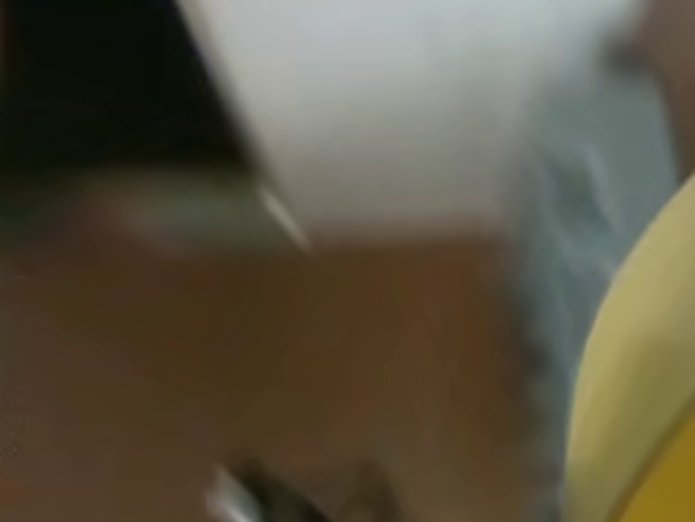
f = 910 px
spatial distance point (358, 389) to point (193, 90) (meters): 0.5
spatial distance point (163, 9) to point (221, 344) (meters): 0.6
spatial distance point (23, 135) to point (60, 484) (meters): 0.5
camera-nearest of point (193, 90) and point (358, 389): point (193, 90)
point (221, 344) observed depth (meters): 1.3
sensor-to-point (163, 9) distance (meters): 0.7
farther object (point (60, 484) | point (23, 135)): point (60, 484)
